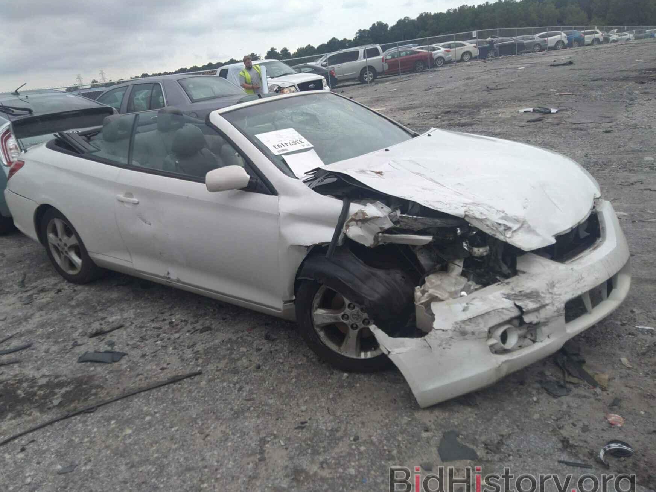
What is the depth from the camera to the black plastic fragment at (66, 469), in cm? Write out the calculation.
Opposite edges: (56, 471), (76, 466)
Real size across the line of sight ≈ 10.6 cm
Size in pixels = √((76 - 56)² + (471 - 466)²) = 21 px
Focal length ≈ 570 px
Depth = focal length · real size / size in pixels = 570 · 10.6 / 21 = 287.7 cm
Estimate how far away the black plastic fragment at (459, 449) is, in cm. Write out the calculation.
Opposite edges: (437, 452), (476, 452)
Real size across the line of sight ≈ 18.2 cm
Size in pixels = 476 - 437 = 39 px
Depth = focal length · real size / size in pixels = 570 · 18.2 / 39 = 266.0 cm
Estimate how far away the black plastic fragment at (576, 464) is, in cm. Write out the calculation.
Opposite edges: (557, 461), (592, 466)
Real size across the line of sight ≈ 15.4 cm
Size in pixels = √((592 - 557)² + (466 - 461)²) = 35 px
Depth = focal length · real size / size in pixels = 570 · 15.4 / 35 = 250.8 cm
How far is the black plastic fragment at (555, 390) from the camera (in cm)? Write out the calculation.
Opposite edges: (541, 382), (567, 395)
Real size across the line of sight ≈ 15.8 cm
Size in pixels = √((567 - 541)² + (395 - 382)²) = 29 px
Depth = focal length · real size / size in pixels = 570 · 15.8 / 29 = 310.6 cm
